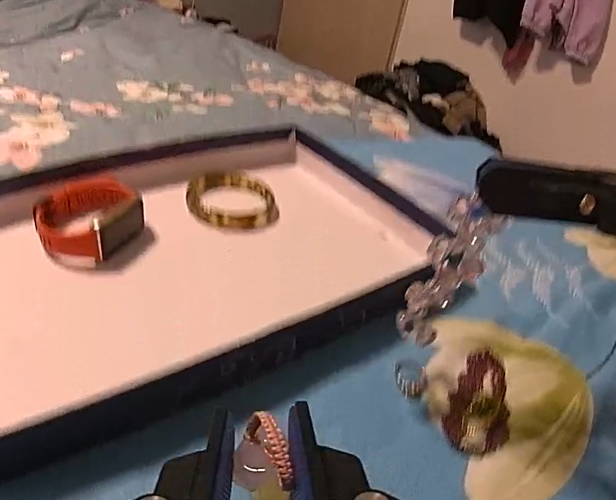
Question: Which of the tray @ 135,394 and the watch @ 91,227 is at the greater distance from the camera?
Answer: The watch, by depth.

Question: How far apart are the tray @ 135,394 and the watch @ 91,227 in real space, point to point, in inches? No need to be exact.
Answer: approx 4 inches

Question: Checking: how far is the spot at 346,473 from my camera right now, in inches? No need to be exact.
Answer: Roughly 4 inches.

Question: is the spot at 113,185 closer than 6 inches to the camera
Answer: No.

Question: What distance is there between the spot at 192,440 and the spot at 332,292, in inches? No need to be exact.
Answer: I'd say 5 inches.

